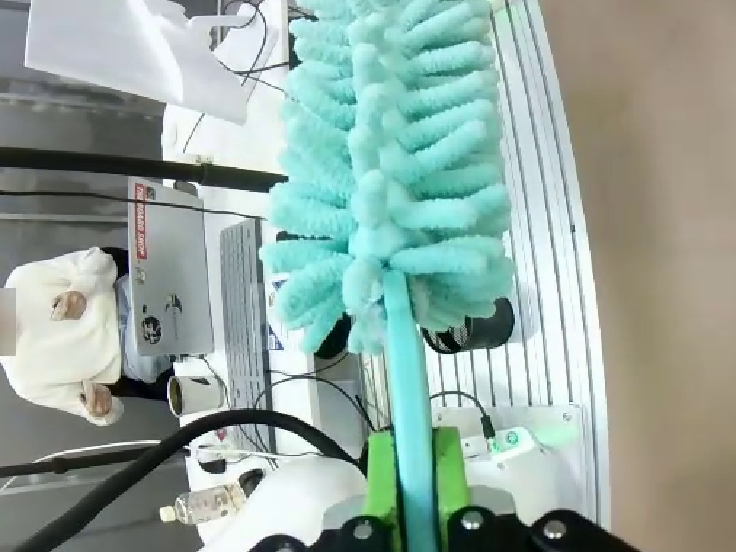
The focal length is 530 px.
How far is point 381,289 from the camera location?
0.141m

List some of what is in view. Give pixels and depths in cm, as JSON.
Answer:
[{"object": "flat teal handle", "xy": [406, 382], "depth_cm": 12.6}]

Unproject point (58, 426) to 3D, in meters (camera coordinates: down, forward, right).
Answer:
(0.564, 1.770, -1.214)

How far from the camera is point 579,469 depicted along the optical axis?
1.606ft

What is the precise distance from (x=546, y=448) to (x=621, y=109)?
35.9cm

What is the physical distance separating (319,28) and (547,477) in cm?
49.5

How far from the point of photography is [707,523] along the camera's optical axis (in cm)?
35.9

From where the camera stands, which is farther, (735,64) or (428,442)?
(735,64)

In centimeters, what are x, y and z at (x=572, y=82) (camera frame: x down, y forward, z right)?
(-20.7, 50.5, 21.1)

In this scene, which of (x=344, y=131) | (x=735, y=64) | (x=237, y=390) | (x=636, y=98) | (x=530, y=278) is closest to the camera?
(x=344, y=131)

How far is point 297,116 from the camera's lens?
156 millimetres

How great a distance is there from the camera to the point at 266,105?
89.5 centimetres

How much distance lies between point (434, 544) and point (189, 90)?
0.770 meters

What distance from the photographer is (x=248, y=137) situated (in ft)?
3.169

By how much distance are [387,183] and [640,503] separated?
44.3cm

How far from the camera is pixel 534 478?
0.502 metres

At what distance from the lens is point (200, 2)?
2768mm

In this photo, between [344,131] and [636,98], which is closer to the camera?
[344,131]
